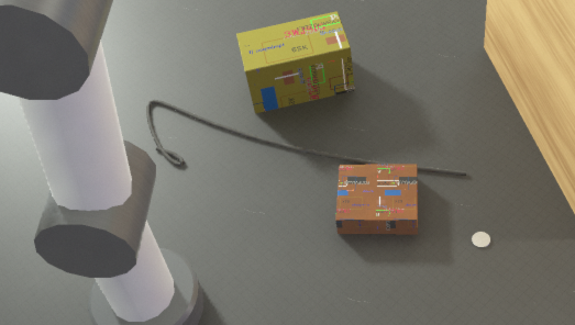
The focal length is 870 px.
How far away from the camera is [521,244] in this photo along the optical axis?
876mm

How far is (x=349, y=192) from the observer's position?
0.91 meters

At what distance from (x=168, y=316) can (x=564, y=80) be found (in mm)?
443

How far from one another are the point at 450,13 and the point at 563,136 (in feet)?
0.97

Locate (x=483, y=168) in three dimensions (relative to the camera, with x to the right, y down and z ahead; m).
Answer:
(0.215, 0.007, 0.941)

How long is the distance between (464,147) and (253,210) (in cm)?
24.6

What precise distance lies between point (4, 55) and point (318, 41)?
504 mm

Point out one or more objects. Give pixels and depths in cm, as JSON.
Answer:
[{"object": "box", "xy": [377, 199], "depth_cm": 90.2}]

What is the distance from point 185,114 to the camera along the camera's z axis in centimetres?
104.4

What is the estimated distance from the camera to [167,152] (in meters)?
1.01

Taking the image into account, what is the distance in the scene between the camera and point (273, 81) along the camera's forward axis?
1.00 meters

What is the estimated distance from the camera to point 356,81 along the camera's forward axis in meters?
1.04

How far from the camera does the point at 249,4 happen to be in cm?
115.5

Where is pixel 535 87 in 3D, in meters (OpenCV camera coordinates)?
(0.264, -0.080, 0.907)

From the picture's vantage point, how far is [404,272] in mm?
874
